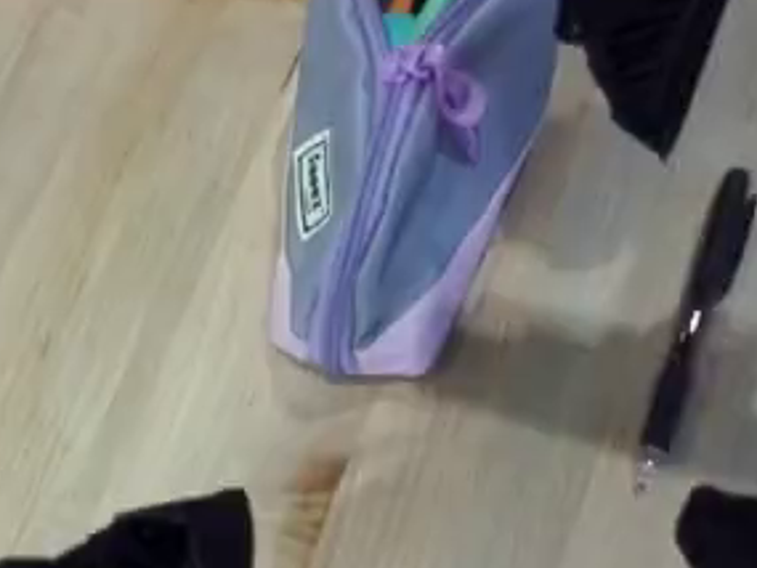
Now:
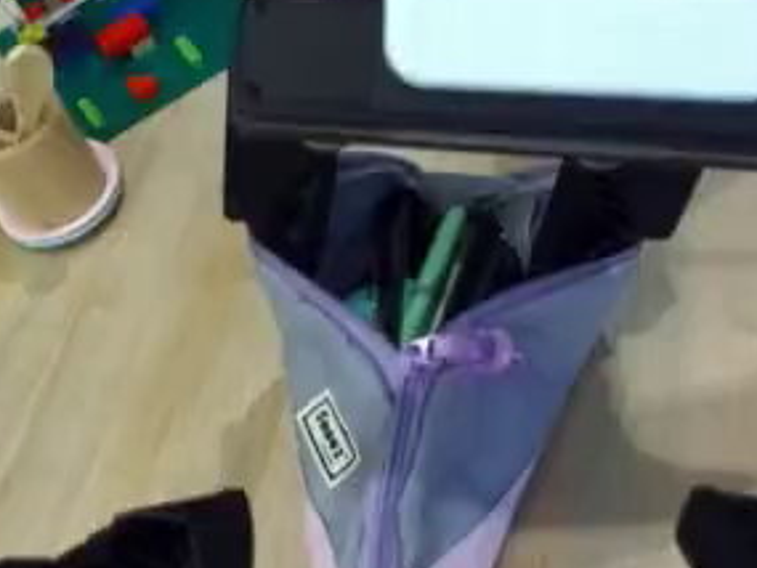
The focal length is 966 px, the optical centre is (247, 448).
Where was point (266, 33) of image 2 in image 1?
out of view
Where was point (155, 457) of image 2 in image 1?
[114, 184]
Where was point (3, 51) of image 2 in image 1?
out of view
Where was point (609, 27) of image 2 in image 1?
out of view
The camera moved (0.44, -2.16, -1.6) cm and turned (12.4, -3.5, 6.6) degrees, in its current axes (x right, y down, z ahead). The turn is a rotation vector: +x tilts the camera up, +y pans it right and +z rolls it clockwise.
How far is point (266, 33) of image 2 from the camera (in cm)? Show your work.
In image 1: out of view, so can't triangulate
Depth ≈ 19.6 cm
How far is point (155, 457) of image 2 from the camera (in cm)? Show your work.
In image 1: (114, 184)
Lens distortion: small
Without the rotation = (114, 184) rotated by (-12.4, 3.5, -6.6) degrees = (161, 413)
Parallax in y = 413 - 457 = -44 px
Pixels from centre = 413 - 448 = -35 px
Depth = (focal length × move down - pixels from centre × move ahead) / parallax = (966 × (-2.16) - (-35) × (-1.6)) / (-44) = (-2086.56 - 56) / (-44) = -2142.56 / (-44) = 48.7 cm
